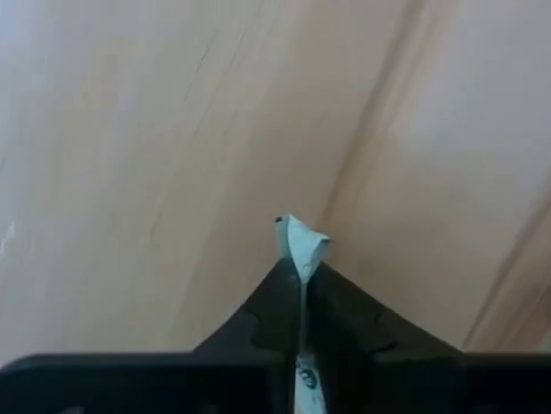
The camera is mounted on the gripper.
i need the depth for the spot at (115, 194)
Around 12.0 cm.

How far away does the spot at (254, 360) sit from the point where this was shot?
Around 3.5 cm.

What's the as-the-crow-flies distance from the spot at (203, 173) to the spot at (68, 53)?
Around 5.9 cm.

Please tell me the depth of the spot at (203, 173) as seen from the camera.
Around 11.7 cm.

